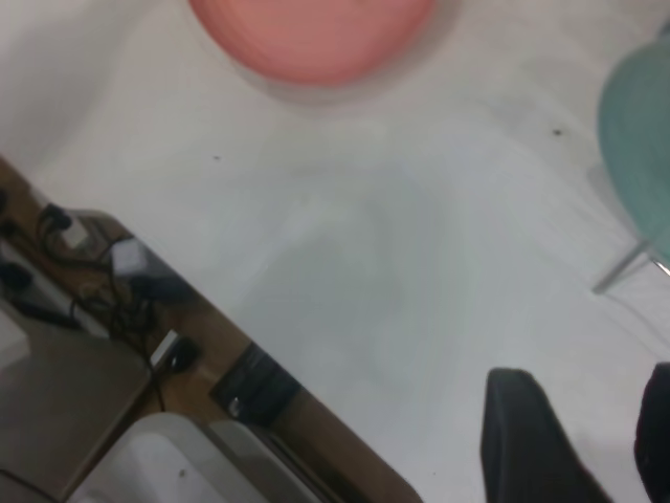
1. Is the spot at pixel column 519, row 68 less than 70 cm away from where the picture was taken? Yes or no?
Yes.
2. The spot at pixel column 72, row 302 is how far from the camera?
151.5 cm.
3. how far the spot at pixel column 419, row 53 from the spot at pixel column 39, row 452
102.5 cm.
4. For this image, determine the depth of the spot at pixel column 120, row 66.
54.6 cm.
